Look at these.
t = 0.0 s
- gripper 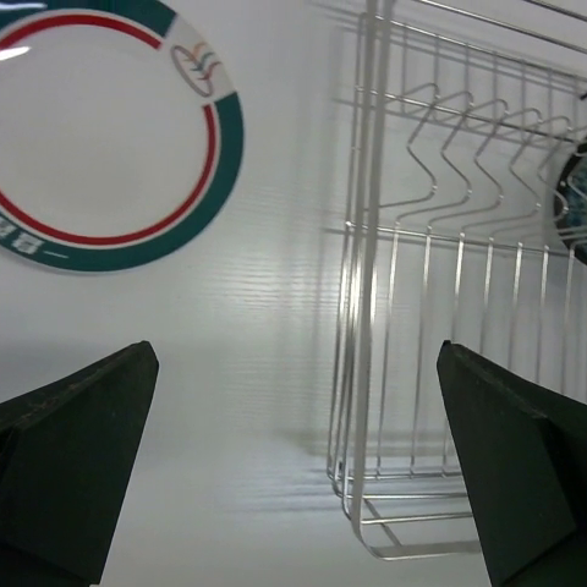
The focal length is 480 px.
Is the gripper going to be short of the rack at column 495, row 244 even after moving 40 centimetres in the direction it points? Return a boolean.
False

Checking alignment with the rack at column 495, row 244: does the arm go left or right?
Right

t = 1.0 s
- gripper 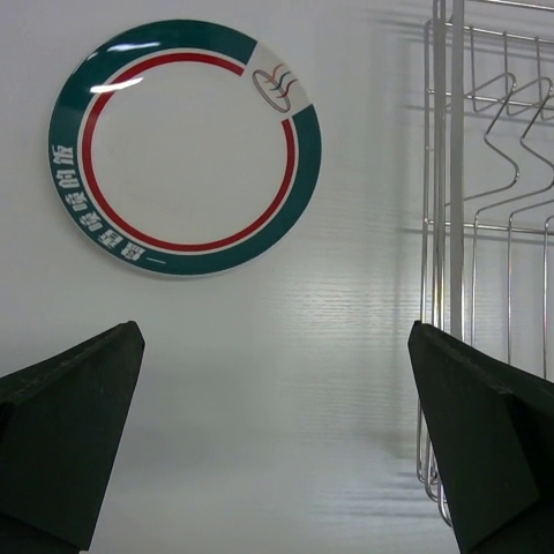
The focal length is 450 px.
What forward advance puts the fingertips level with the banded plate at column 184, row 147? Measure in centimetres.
Roughly 21.9 centimetres

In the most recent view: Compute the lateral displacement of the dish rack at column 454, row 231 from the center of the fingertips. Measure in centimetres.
14.1 centimetres to the right

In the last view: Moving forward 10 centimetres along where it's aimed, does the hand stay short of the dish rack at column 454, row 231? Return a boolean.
True

